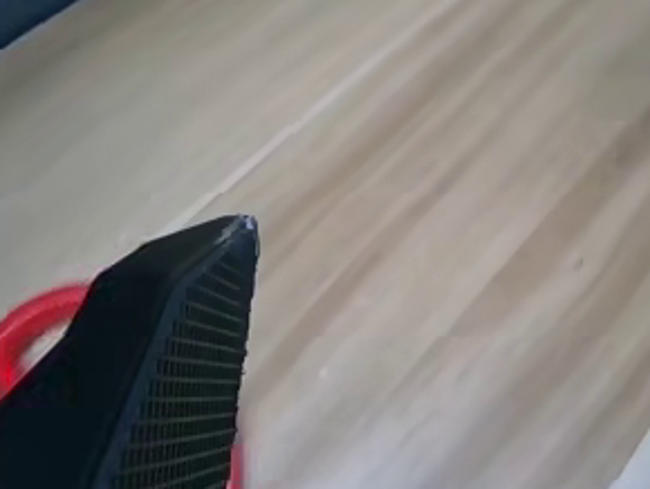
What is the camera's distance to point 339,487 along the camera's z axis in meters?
0.22

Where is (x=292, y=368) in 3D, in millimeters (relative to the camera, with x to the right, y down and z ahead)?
(-8, 31, 232)

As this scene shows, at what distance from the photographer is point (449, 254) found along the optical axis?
0.808 feet

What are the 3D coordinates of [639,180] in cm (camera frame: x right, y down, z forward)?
(9.4, -1.9, 25.5)

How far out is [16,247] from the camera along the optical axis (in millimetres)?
257

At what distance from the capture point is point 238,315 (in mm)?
101

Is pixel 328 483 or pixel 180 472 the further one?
pixel 328 483

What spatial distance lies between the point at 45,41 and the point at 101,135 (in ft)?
0.15

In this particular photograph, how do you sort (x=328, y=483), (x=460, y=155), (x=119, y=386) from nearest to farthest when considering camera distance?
(x=119, y=386), (x=328, y=483), (x=460, y=155)

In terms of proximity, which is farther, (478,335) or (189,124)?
(189,124)

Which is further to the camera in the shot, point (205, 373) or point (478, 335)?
point (478, 335)

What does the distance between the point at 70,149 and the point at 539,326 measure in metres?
0.15

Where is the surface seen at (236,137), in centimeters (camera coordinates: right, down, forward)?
(-2.6, -3.3, 27.2)

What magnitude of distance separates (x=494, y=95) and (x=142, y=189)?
111 millimetres

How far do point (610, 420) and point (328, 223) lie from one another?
3.67 inches

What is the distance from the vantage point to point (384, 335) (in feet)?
0.77

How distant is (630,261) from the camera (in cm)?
24.2

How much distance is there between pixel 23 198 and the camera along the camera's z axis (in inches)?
10.47

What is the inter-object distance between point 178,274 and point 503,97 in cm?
20.9

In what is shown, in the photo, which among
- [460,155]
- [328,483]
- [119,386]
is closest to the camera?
[119,386]

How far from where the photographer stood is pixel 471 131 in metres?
0.27

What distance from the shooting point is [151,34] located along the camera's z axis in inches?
11.70
